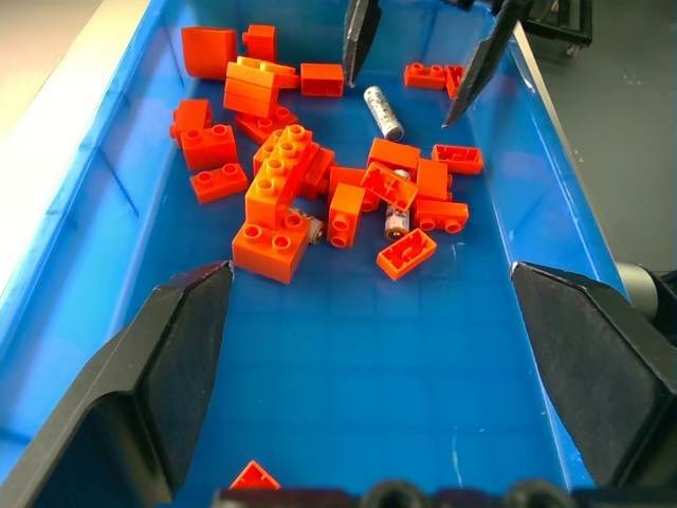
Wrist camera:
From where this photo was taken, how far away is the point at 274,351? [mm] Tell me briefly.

Looks like 195 millimeters.

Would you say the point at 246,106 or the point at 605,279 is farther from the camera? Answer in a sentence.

I'd go with the point at 246,106.

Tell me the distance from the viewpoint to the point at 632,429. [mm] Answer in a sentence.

It's roughly 63 millimeters from the lens.

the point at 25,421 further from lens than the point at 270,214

nope

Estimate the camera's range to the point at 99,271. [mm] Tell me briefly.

Maybe 183 millimeters.

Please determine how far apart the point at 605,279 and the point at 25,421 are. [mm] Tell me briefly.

Approximately 217 millimeters.

